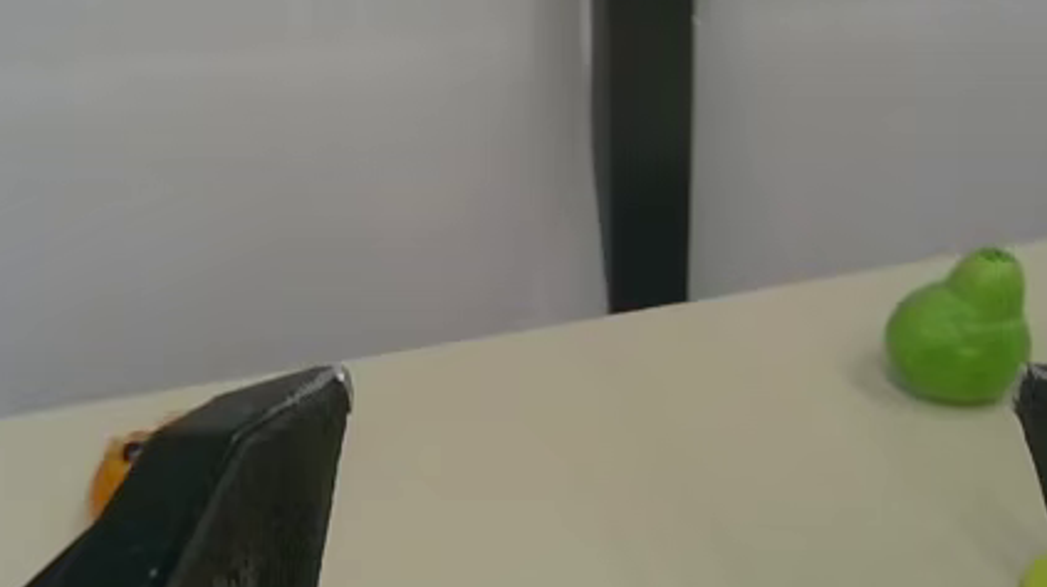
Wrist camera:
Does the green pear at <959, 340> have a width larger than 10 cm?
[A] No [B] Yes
[A]
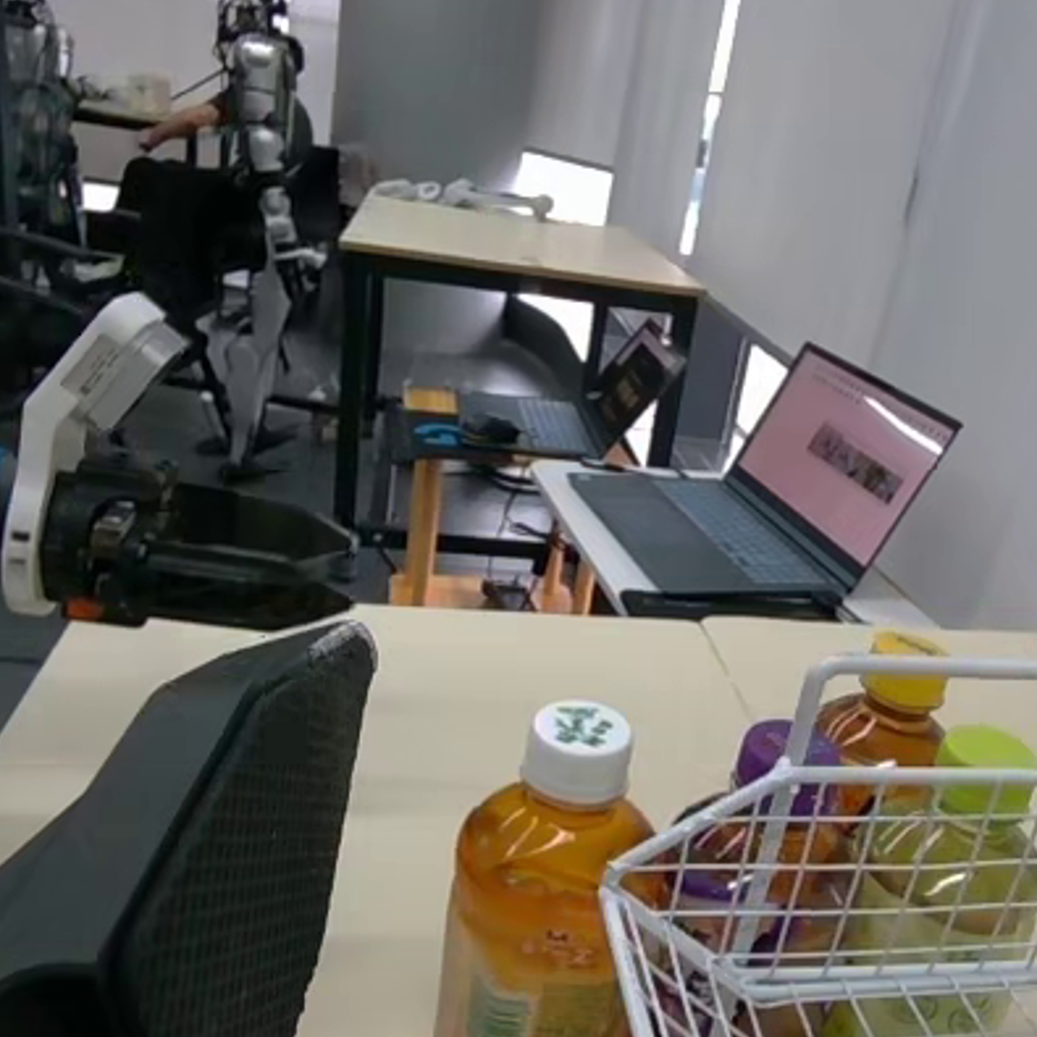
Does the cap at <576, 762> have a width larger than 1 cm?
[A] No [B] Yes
[B]
